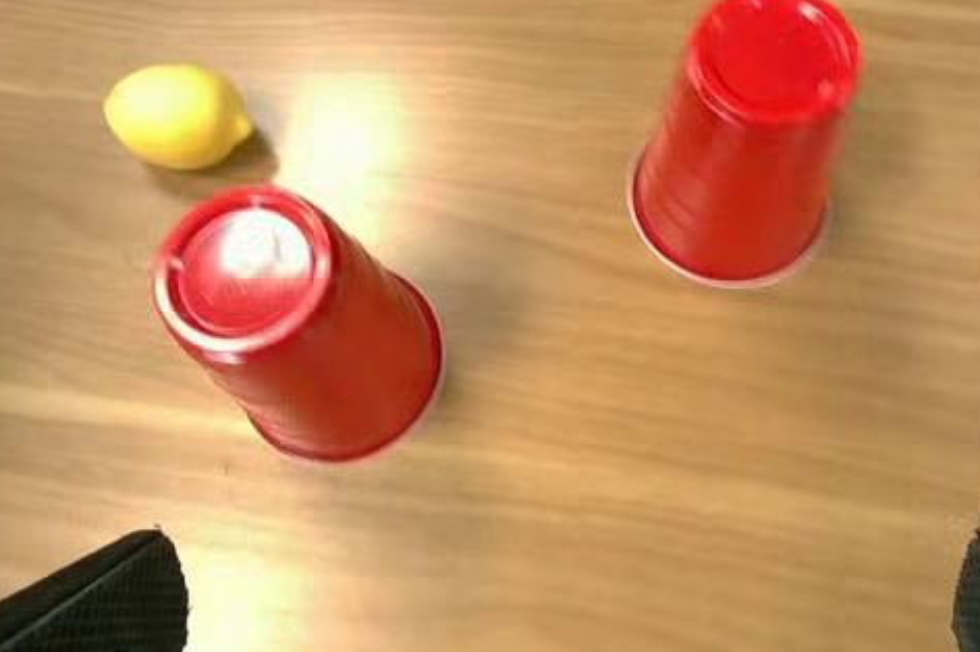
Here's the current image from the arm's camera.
Q: Does a 13 cm opening suffice to grasp the red cup located at (314, 335) across its width?
A: yes
Q: Range to the red cup located at (314, 335)? A rough figure will do.
A: 27 cm
